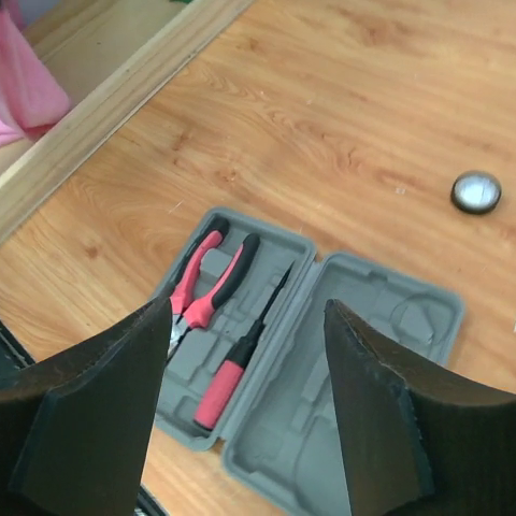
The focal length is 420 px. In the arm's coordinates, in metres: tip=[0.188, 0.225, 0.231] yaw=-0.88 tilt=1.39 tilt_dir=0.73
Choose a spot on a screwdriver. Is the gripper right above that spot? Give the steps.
Screwdriver: pixel (216, 398)
Where the gripper would land: (306, 411)
Offset right in the picture ≈ -0.070 m
Offset up in the picture ≈ 0.010 m
Picture right, in the arm's axes = (cos(yaw), sin(yaw)) = (cos(-0.88), sin(-0.88)) = (0.637, -0.771)
Picture up, in the arm's axes = (-sin(yaw), cos(yaw)) = (0.771, 0.637)
Move = offset right × picture right + offset up × picture up = -0.070 × (0.637, -0.771) + 0.010 × (0.771, 0.637) = (-0.037, 0.060) m
Target = tip + move = (0.188, 0.225) + (-0.037, 0.060) = (0.151, 0.285) m
Length of the move = √((-0.037)² + 0.060²) = 0.070 m
Lined up (within 0.02 m)? 0.070 ≥ 0.02, so no
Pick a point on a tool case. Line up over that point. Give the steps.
Tool case: pixel (275, 427)
Where the gripper would land: (306, 411)
Offset right in the picture ≈ -0.026 m
Offset up in the picture ≈ -0.011 m
Picture right, in the arm's axes = (cos(yaw), sin(yaw)) = (cos(-0.88), sin(-0.88)) = (0.637, -0.771)
Picture up, in the arm's axes = (-sin(yaw), cos(yaw)) = (0.771, 0.637)
Move = offset right × picture right + offset up × picture up = -0.026 × (0.637, -0.771) + (-0.011) × (0.771, 0.637) = (-0.025, 0.013) m
Target = tip + move = (0.188, 0.225) + (-0.025, 0.013) = (0.163, 0.238) m
Length of the move = √((-0.025)² + 0.013²) = 0.028 m
Lined up before the move (within 0.02 m)? 0.028 ≥ 0.02, so no
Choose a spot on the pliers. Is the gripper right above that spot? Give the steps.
Pliers: pixel (192, 314)
Where the gripper would land: (306, 411)
Offset right in the picture ≈ -0.096 m
Offset up in the picture ≈ 0.082 m
Picture right, in the arm's axes = (cos(yaw), sin(yaw)) = (cos(-0.88), sin(-0.88)) = (0.637, -0.771)
Picture up, in the arm's axes = (-sin(yaw), cos(yaw)) = (0.771, 0.637)
Move = offset right × picture right + offset up × picture up = -0.096 × (0.637, -0.771) + 0.082 × (0.771, 0.637) = (0.002, 0.126) m
Target = tip + move = (0.188, 0.225) + (0.002, 0.126) = (0.190, 0.351) m
Length of the move = √(0.002² + 0.126²) = 0.126 m
Lined up (within 0.02 m)? 0.126 ≥ 0.02, so no
